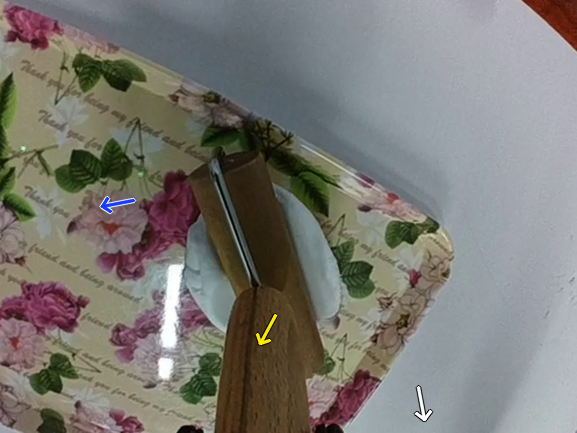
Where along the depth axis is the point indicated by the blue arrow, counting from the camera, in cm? 17.0cm.
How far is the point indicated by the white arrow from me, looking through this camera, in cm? 25.1cm.
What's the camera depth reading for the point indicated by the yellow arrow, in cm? 10.9cm.
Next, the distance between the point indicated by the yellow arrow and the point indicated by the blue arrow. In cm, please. 10.6cm.
